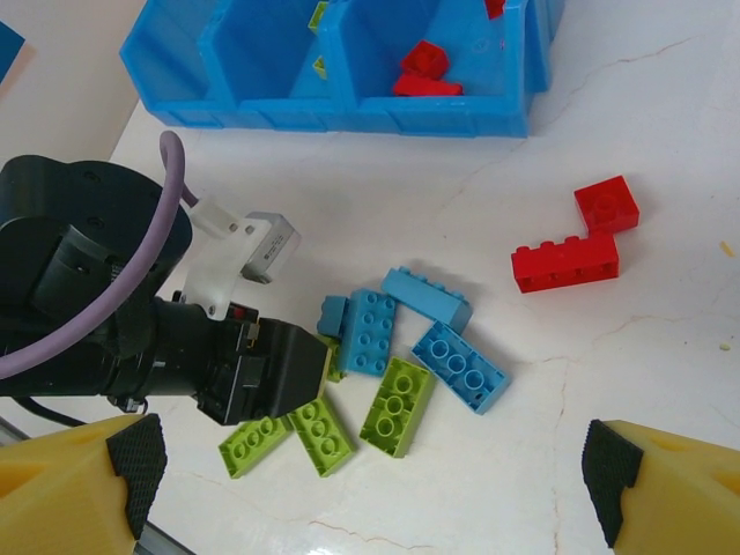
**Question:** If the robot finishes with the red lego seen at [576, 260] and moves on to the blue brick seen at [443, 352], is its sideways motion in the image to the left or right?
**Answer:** left

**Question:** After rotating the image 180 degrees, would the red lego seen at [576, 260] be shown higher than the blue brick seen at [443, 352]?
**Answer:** no

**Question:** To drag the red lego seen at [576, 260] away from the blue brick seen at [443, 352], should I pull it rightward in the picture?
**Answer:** yes

